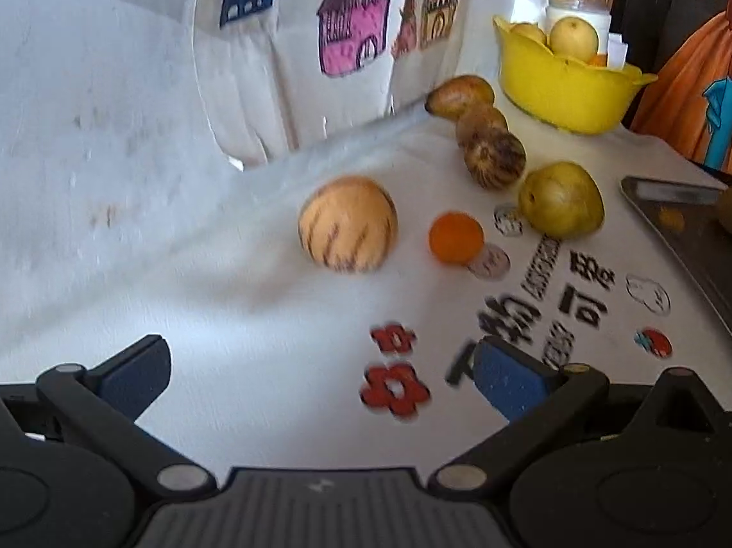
Rebuilding this photo as paper cutout layers, should the striped tan melon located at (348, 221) be placed in front of the brown round fruit located at (497, 160)?
Answer: Yes
After rotating the picture a whole turn, is the striped tan melon on the left or right of the brown round fruit located at (497, 160)?
Answer: Left
Because of the brown round fruit located at (497, 160), which side of the frame is the risky lane, right or left?
Answer: Right
